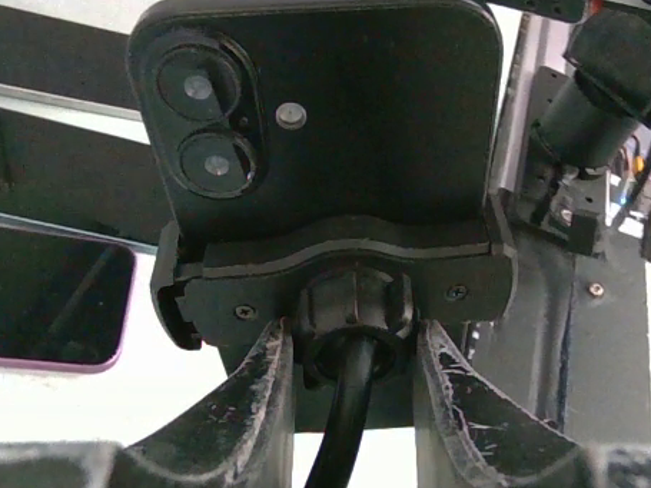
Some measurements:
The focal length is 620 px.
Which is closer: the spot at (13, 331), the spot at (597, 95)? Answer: The spot at (13, 331)
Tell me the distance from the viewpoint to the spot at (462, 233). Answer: 0.137 m
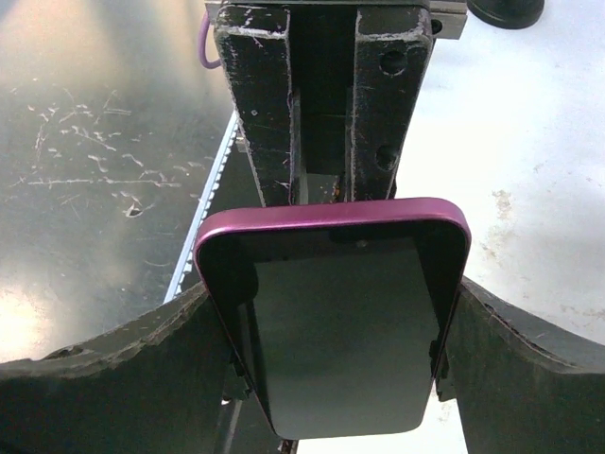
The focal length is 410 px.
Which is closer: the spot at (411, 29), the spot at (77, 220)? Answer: The spot at (411, 29)
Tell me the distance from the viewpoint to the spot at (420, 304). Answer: 0.114 m
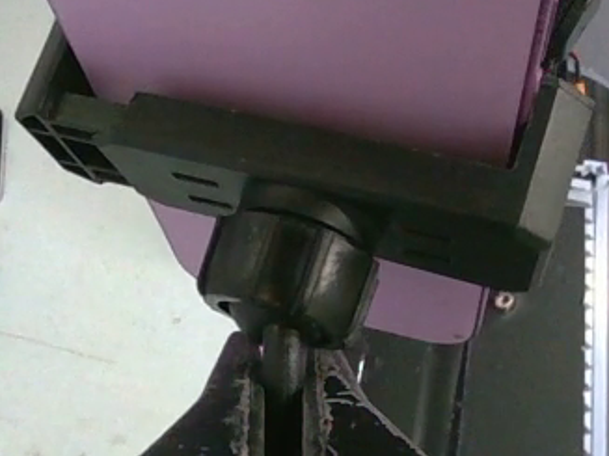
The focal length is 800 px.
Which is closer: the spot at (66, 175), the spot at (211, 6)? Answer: The spot at (211, 6)
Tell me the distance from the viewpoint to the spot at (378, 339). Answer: 0.394 m
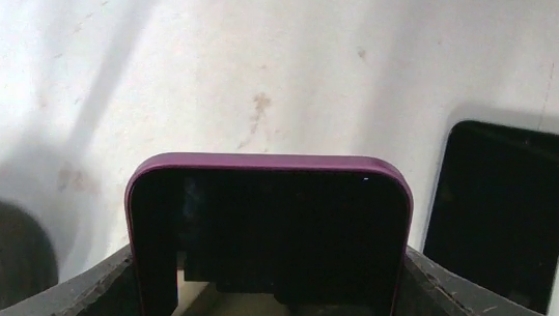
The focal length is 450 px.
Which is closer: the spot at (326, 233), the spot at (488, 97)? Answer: The spot at (326, 233)
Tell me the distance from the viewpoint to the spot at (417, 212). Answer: 0.267 m
